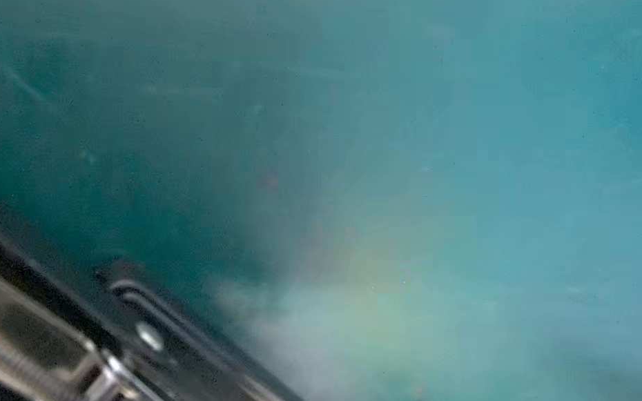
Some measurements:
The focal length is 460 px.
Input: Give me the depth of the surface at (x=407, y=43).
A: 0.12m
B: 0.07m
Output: A
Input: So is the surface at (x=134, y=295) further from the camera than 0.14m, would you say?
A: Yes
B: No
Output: B
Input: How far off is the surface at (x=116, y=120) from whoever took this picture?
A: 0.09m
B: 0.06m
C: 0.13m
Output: A
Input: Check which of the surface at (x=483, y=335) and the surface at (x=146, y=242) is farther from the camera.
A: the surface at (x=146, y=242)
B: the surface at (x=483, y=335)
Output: B
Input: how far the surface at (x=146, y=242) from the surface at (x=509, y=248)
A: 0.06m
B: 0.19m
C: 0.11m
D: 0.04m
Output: C
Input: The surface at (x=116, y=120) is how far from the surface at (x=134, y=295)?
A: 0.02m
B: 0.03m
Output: B
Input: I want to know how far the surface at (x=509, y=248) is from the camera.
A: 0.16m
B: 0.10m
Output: A
